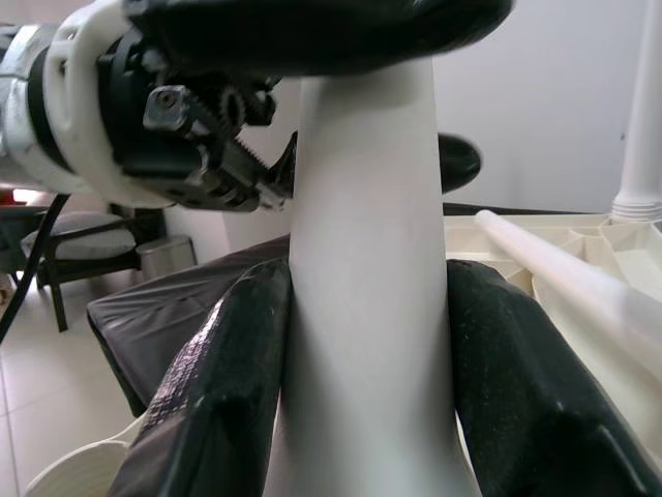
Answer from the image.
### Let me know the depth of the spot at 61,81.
roughly 0.117 meters

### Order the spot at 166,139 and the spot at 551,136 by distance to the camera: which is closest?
the spot at 166,139

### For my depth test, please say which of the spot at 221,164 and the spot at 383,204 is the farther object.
the spot at 221,164

